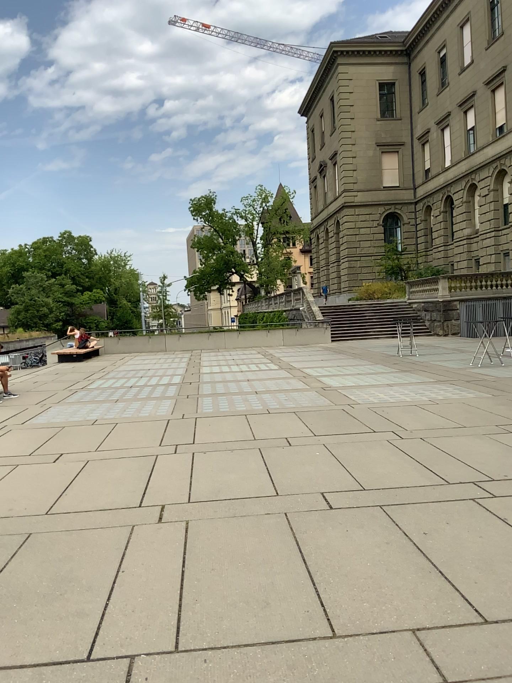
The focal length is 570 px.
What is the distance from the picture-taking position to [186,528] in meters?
4.03

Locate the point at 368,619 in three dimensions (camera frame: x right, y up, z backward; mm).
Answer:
(545, -1373, -2791)

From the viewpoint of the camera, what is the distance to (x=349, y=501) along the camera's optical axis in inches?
175

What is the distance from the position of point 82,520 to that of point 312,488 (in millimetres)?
1849

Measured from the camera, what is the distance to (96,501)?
15.3 feet

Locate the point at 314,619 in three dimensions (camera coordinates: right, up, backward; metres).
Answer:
(0.29, -1.38, -2.81)

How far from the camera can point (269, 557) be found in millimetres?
3510

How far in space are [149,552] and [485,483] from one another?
2848 millimetres

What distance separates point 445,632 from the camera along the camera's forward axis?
2658 mm

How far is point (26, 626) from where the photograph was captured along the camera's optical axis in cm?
287

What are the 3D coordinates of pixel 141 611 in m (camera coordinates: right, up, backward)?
(-0.60, -1.41, -2.95)

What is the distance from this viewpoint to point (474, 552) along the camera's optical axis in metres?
3.48

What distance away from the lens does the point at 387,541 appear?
369cm

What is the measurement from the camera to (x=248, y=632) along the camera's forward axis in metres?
2.72
